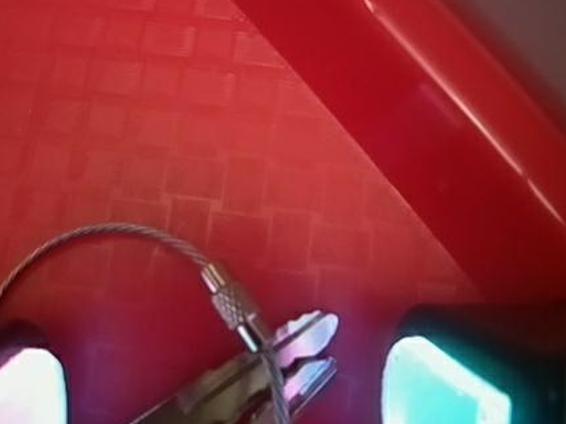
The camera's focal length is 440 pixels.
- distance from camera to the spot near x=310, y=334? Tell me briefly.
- Somewhere near 8 centimeters.
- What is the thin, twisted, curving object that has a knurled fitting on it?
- It is a wire cable with a metal screw connector.
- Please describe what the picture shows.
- The picture shows a close view of a red, woven-textured surface with a raised edge, on which a wire cable with a metal connector lies beside shiny metal pieces, with brightly lit gripper fingers at the lower corners.
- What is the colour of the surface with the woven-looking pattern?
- The patterned surface is red.
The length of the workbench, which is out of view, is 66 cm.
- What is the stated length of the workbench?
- The stated length of the workbench is 66 cm.
